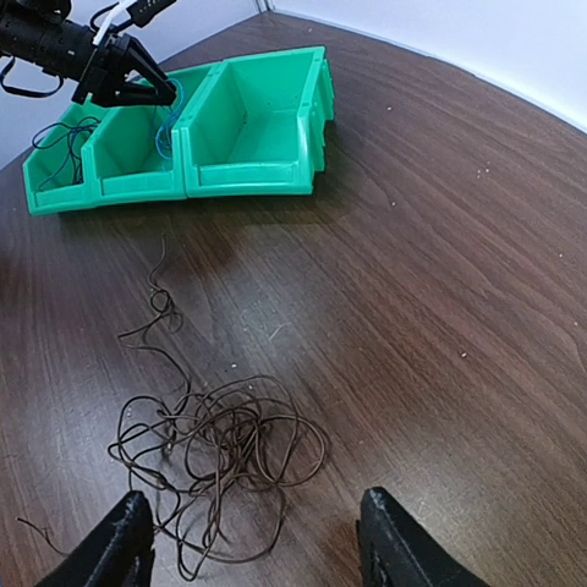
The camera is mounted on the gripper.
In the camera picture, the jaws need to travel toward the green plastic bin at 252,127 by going up.
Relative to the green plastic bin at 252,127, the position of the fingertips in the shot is lower.
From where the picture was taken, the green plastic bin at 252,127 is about 0.464 meters away.
